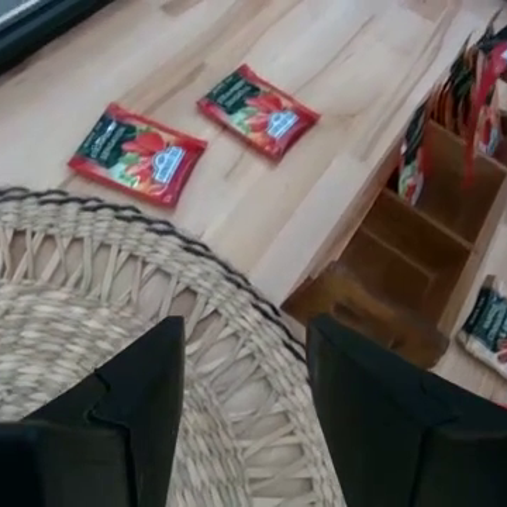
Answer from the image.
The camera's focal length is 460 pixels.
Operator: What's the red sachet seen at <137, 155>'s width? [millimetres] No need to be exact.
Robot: 74
